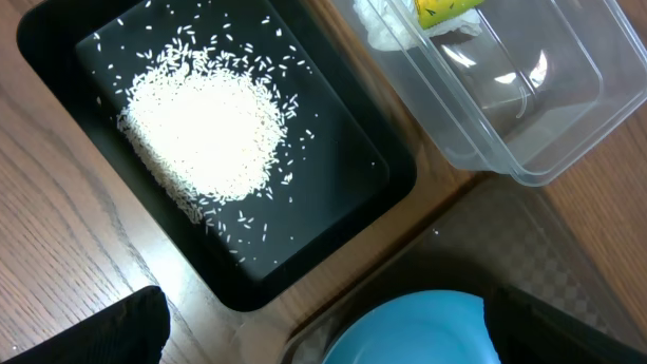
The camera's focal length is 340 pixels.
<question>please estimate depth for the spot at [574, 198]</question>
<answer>approx. 33.8 centimetres</answer>
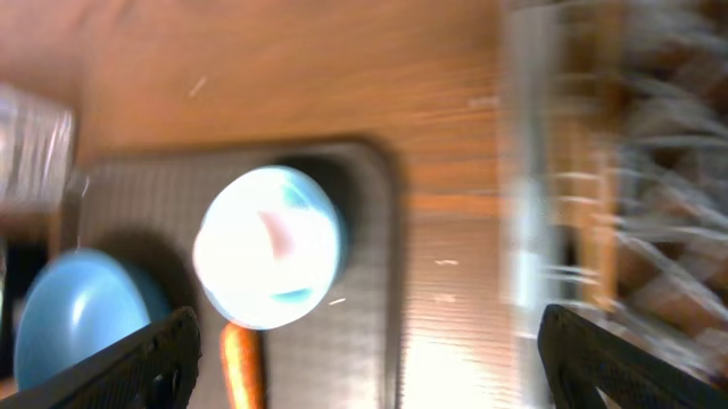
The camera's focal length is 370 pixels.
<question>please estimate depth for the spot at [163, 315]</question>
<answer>approx. 35.1 centimetres</answer>
